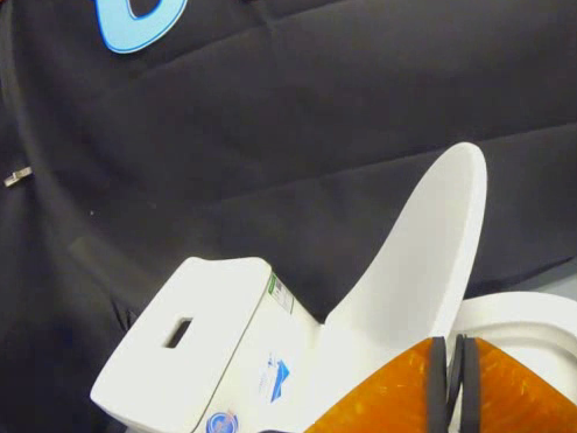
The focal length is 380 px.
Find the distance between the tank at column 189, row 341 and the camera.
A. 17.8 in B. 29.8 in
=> A. 17.8 in
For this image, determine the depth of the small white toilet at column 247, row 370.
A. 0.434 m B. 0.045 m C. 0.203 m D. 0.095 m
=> A. 0.434 m
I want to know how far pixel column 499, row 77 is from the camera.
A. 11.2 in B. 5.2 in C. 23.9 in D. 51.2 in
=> C. 23.9 in
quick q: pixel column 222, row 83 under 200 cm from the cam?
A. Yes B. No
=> A. Yes
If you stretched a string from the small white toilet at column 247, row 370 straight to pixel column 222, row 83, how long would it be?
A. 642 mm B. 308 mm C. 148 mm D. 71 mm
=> A. 642 mm
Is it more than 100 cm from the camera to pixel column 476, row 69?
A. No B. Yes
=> A. No
